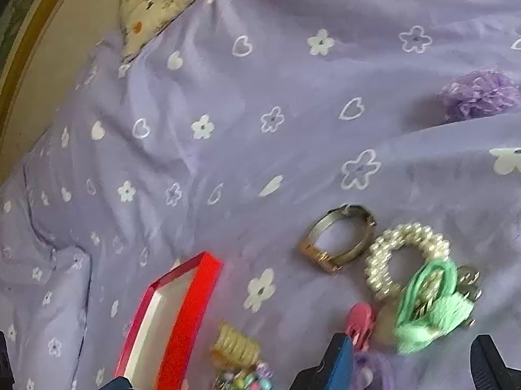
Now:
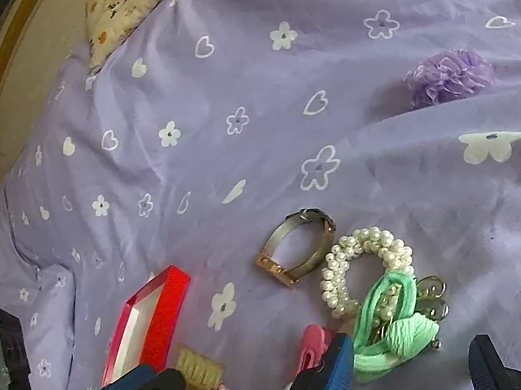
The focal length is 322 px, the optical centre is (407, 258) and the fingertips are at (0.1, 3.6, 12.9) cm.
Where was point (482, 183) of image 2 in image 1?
[509, 191]
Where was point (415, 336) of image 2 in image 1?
[453, 313]
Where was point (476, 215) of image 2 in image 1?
[504, 217]
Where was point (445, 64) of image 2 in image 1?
[478, 84]
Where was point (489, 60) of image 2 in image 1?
[516, 82]
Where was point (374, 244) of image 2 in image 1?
[415, 237]
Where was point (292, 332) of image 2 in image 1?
[335, 312]
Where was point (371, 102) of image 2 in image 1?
[406, 112]
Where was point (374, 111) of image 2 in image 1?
[410, 121]
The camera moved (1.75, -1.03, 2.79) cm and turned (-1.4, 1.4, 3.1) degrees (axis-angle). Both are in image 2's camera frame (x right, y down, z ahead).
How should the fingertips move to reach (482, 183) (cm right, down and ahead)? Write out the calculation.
In image 1: (509, 191)
Lens distortion: too large to triangulate
Depth ≈ 16.8 cm
Right of the camera ≈ 4.1 cm
Down from the camera ≈ -4.0 cm
Offset = (right, down, depth) - fingertips = (4.1, -4.0, 16.8) - (0.1, 3.6, 12.9) = (4.0, -7.6, 3.9) cm
Is that point where the fingertips would close? no
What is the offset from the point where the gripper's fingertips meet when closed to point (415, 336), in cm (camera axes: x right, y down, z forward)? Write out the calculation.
In image 1: (453, 313)
Lens distortion: small
Corrected for the turn = (453, 313) rotated by (1.4, -1.4, -3.1) degrees = (448, 302)
Shift in y = 302 - 336 = -34 px
Pixels from centre = 302 - 258 = 44 px
Depth = (focal length * move down - pixels from centre * move ahead) / shift = (322 * (-1.03) - 44 * 2.79) / (-34) = (-331.66 - 122.76) / (-34) = -454.42 / (-34) = 13.4 cm
Right of the camera ≈ 0.3 cm
Down from the camera ≈ 3.4 cm
Offset = (right, down, depth) - fingertips = (0.3, 3.4, 13.4) - (0.1, 3.6, 12.9) = (0.2, -0.2, 0.5) cm
Is that point where the fingertips would close? maybe
